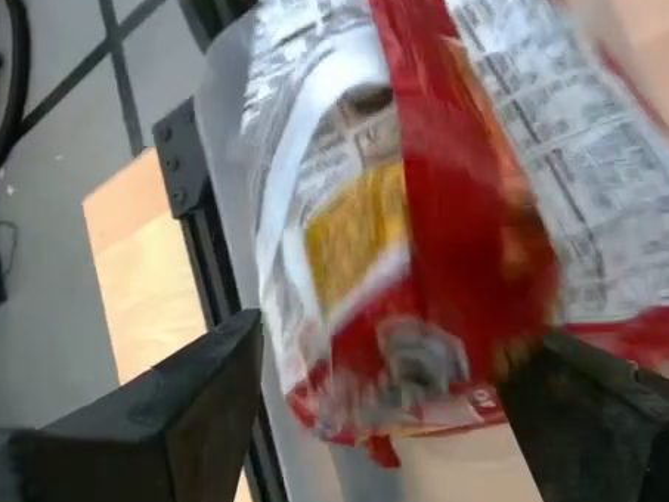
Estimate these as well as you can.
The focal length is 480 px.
[request] How far are the surface at x=143, y=30 and the surface at x=194, y=11 from each other? Measure in inches.
[reply] 63.3
[request] What distance is the surface at x=660, y=43 from the camera at? Measure in inches.
[reply] 6.9
[request] Tell me the distance from the viewpoint to the surface at x=460, y=449. Measure in inches.
[reply] 8.2
[request] Where along the depth axis is the surface at x=59, y=284, counting from the camera? Measure in inches.
[reply] 70.7
[request] For this image, determine the depth of the surface at x=203, y=319. Measure in inches.
[reply] 11.5
[request] Can you tell if the surface at x=143, y=30 is more than 90 inches away from the camera?
[reply] No
[request] Is the distance from the camera to the surface at x=70, y=151 smaller than the distance from the camera to the surface at x=194, y=11?
[reply] No
[request] Measure the straight-line distance from the surface at x=203, y=319 to the surface at x=70, y=151. Measure in inches.
[reply] 70.7
